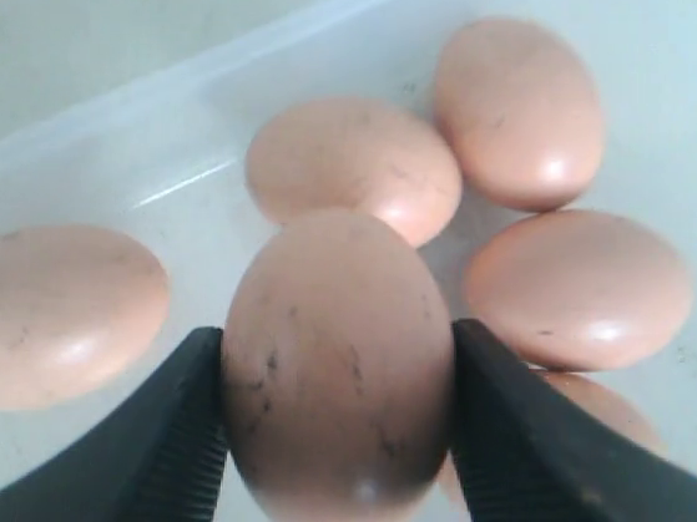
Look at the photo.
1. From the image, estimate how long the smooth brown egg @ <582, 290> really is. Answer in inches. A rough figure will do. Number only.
2
